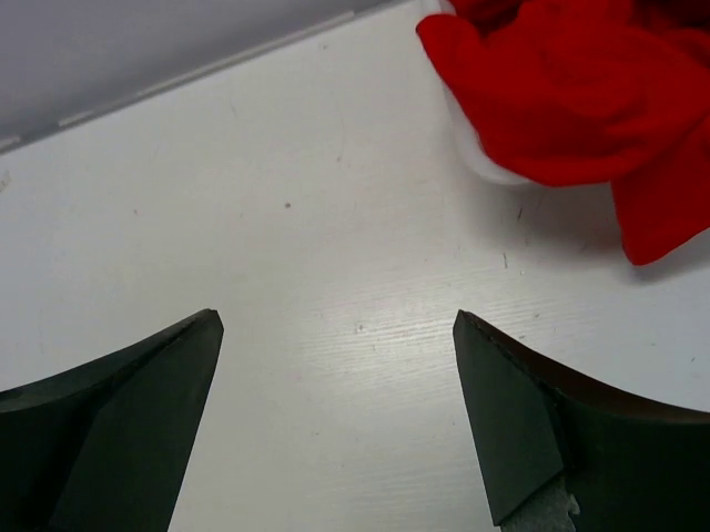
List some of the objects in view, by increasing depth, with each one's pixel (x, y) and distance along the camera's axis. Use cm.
red cloth: [555, 92]; 25.5 cm
white bowl: [467, 142]; 31.1 cm

